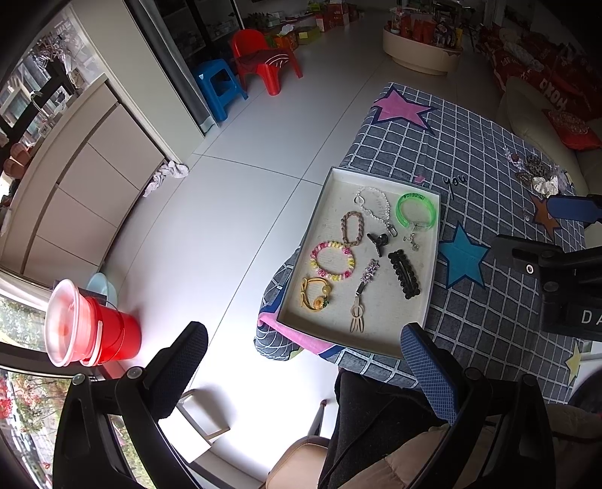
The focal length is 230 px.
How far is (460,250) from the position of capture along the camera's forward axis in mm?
348

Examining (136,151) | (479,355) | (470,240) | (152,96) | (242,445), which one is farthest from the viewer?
(136,151)

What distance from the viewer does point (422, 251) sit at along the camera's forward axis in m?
0.35

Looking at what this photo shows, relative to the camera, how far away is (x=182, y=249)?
1.09 meters

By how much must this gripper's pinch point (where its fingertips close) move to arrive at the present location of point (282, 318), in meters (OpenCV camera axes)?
(-0.031, 0.056, 0.207)

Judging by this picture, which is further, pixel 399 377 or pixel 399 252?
pixel 399 252

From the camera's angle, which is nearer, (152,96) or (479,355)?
(479,355)

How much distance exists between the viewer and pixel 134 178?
113.1 centimetres

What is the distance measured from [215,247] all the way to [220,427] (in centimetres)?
86.4

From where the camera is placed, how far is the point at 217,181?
121.0cm

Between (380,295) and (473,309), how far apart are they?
0.573 ft

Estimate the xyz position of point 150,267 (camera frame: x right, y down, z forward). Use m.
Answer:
(-0.847, 0.057, 1.085)

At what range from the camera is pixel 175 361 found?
76 mm

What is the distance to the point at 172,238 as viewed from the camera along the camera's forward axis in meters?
1.12

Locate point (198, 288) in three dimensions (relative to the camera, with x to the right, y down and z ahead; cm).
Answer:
(-49.8, 14.8, 101.0)

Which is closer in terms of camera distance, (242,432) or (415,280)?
(415,280)

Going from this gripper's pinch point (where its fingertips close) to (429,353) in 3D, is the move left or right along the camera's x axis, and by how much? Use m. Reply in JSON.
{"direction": "right", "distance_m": 0.052}

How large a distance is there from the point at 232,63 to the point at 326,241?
181.0cm

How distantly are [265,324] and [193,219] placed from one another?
97.9 cm

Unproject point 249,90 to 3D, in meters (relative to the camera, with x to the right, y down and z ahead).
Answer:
(-0.453, -1.386, 1.533)

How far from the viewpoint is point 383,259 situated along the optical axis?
0.36 metres

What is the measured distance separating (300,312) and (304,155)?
105.0cm

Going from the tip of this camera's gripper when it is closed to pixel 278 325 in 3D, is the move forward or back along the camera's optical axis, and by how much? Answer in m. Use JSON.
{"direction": "forward", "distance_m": 0.219}

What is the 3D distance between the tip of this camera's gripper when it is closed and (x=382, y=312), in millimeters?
240

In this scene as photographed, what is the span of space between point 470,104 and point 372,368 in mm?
2107

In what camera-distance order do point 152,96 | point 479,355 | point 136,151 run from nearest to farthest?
point 479,355 < point 152,96 < point 136,151

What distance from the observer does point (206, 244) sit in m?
1.08
